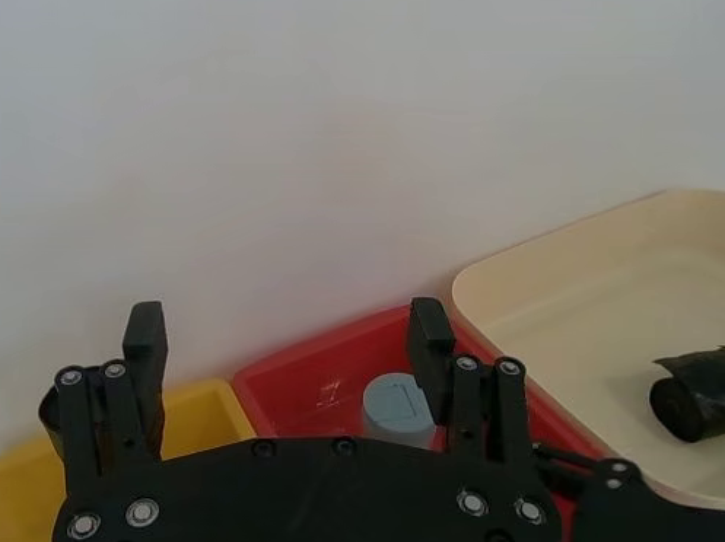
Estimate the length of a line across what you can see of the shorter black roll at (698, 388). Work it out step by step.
Real size ≈ 7.2 cm
Opposite edges: (698, 351), (698, 440)
Size in the image = 440 - 351 = 89 px
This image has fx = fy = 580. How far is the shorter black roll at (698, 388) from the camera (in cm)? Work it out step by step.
Depth = focal length * real size / size in the image = 580 * 7.2 / 89 = 46.9 cm
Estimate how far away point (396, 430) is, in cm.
36.7
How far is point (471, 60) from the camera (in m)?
0.40
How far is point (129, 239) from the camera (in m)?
0.36
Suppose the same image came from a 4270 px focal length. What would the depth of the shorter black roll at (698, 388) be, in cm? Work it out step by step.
Depth = focal length * real size / size in the image = 4270 * 7.2 / 89 = 345.4 cm
